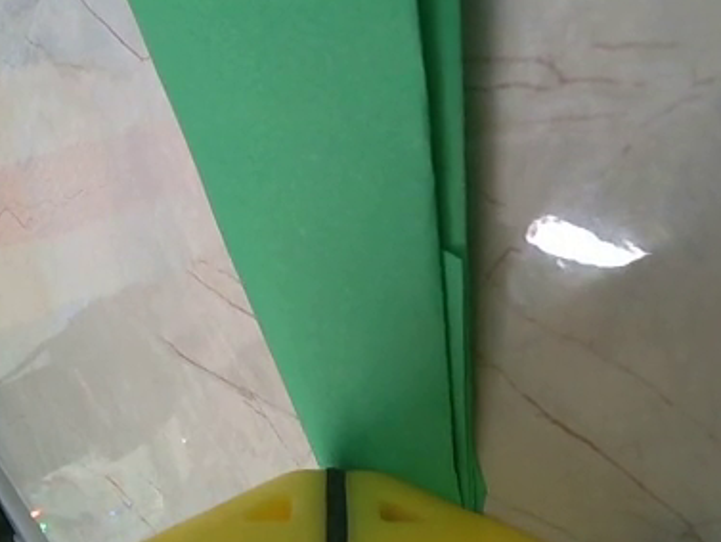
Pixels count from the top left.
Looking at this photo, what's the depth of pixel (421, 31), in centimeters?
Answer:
6.0 centimeters
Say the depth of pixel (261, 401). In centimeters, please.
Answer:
10.9 centimeters
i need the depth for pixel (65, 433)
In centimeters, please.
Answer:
20.8 centimeters
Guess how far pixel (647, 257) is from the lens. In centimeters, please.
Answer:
5.5 centimeters
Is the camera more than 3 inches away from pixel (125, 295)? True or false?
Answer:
true
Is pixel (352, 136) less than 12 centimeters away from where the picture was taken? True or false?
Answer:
true
